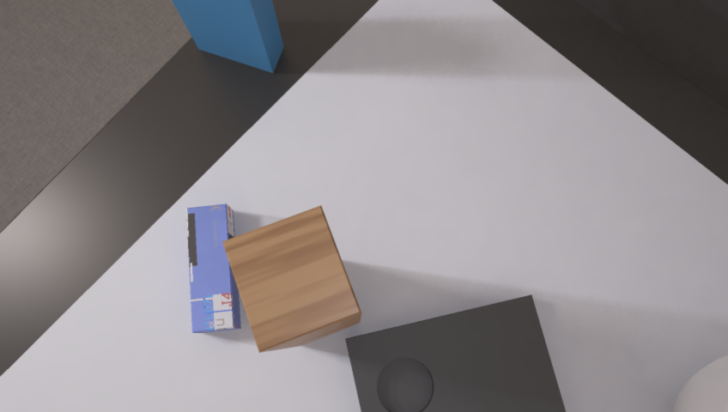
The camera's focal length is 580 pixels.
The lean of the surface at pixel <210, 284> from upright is 90°.
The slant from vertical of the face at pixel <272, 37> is 0°.
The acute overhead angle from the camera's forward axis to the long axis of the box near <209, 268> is 9°.
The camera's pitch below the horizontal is 77°.
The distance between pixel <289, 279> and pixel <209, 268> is 166 mm.
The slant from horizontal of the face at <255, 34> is 90°.
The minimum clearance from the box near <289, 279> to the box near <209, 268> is 28 mm.
